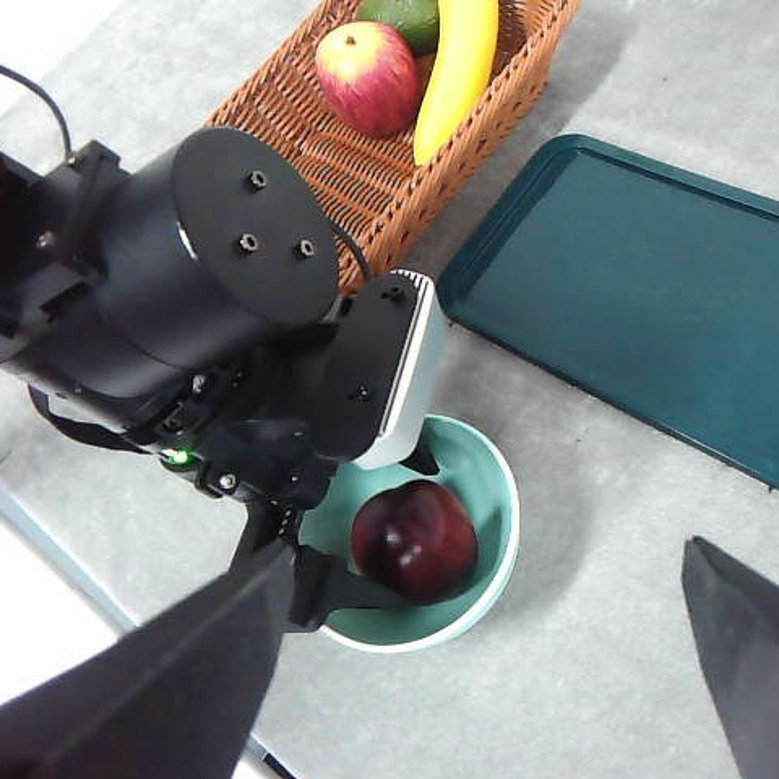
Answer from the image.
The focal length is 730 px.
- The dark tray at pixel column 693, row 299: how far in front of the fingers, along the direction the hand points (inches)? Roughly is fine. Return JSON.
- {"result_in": 13}
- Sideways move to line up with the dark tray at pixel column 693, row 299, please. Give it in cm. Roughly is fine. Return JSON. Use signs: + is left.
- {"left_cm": -12}
